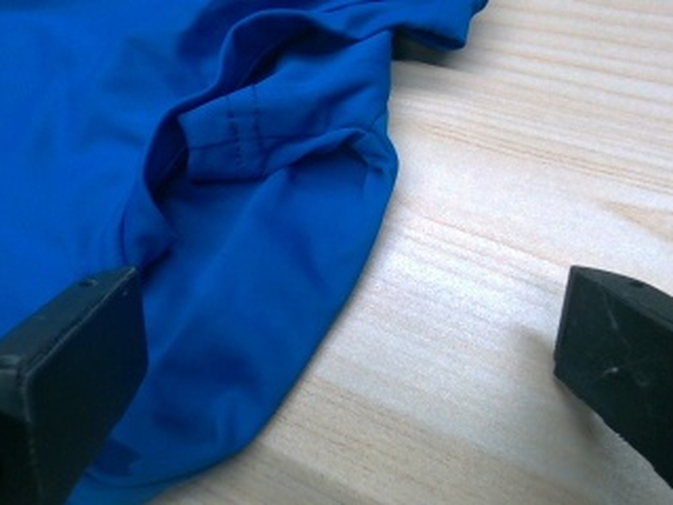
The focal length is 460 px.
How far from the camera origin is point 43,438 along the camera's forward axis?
0.054 meters

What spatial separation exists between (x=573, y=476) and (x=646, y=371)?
34 mm

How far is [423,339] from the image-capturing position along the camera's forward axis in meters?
0.106

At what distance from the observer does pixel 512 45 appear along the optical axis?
15.3 cm

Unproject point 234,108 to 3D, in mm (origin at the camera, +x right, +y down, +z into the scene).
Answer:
(-23, -33, 103)

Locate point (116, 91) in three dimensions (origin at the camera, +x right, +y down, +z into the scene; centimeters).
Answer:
(-7.0, -5.1, 14.1)

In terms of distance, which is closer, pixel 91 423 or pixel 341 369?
pixel 91 423

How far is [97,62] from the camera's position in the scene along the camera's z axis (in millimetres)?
155

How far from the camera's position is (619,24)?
15.6 cm

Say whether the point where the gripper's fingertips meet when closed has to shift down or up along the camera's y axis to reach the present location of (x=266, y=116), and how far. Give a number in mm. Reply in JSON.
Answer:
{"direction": "up", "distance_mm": 38}

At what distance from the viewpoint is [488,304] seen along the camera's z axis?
109 mm

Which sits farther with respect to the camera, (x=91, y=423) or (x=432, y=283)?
(x=432, y=283)

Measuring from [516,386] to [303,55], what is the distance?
0.341ft

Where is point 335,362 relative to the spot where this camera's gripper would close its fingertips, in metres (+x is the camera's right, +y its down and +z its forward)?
(-0.002, 0.019, -0.009)

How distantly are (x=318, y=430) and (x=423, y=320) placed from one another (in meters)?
0.034

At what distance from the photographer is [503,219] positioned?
0.395 ft

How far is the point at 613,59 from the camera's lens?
0.148 m

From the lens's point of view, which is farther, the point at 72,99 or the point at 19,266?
the point at 72,99

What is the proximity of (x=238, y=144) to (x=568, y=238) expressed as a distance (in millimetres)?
84

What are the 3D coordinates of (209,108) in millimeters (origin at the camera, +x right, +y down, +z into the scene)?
(-29, -33, 103)

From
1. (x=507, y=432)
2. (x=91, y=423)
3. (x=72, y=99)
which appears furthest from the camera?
(x=72, y=99)

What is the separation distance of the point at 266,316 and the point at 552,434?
63 mm

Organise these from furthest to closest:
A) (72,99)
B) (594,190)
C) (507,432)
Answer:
(72,99)
(594,190)
(507,432)

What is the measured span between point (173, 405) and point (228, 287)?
2.6 centimetres

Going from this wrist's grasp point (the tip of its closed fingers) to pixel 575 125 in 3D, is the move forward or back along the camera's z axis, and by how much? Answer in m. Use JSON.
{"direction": "forward", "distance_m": 0.022}

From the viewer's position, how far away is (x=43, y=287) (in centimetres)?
10.3

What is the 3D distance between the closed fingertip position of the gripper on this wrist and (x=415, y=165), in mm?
41
